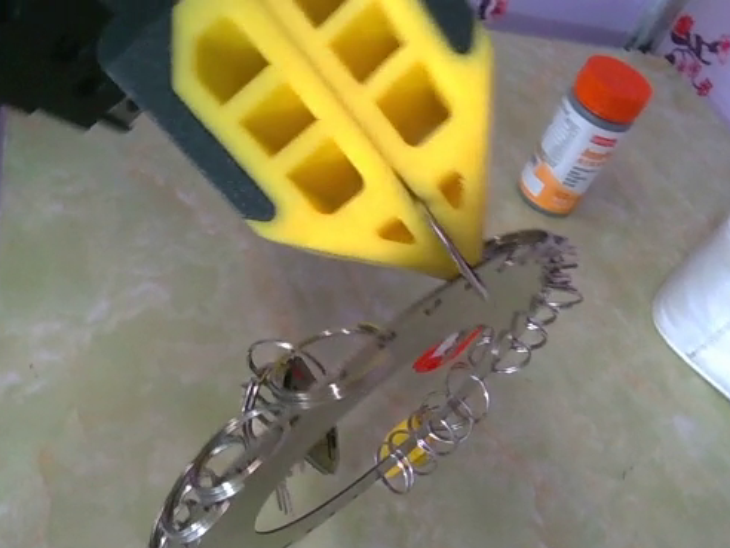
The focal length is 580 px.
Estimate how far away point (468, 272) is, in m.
0.107
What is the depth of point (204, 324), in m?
0.322
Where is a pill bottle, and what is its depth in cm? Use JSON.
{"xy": [610, 92], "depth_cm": 38.3}
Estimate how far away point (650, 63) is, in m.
0.700
